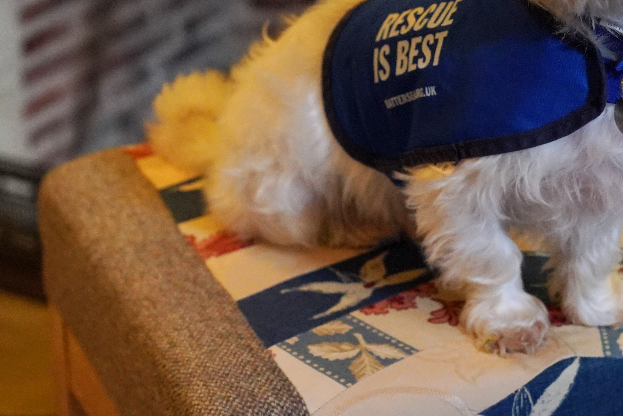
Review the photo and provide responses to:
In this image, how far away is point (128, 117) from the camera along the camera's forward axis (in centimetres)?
232

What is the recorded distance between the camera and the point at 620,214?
952mm

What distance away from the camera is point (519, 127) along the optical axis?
886mm

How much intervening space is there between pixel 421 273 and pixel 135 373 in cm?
23

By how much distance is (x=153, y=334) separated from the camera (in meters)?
0.96

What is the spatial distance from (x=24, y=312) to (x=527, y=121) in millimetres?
1306

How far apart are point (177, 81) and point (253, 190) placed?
10.7 inches

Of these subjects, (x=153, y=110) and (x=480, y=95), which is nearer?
(x=480, y=95)

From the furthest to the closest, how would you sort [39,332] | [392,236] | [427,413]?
[39,332] → [392,236] → [427,413]

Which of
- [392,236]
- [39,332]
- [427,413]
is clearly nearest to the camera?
[427,413]

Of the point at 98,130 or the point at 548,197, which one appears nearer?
the point at 548,197

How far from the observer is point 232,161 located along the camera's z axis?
1.11 meters

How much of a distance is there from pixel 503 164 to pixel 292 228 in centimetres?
22

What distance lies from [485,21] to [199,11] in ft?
4.84

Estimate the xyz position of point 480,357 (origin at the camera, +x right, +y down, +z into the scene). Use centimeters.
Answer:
(11, 10, 90)

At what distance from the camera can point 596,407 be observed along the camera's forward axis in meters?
0.89

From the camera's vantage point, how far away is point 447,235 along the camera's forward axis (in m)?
0.95

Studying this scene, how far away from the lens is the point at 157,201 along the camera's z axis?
46.5 inches

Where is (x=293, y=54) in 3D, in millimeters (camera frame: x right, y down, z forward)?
(-15, -129, 1112)

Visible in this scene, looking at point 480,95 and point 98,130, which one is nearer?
point 480,95

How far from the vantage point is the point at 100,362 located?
1083mm

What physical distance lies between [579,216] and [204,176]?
16.0 inches

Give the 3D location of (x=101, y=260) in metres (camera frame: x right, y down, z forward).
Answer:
(-0.17, 0.04, 1.08)
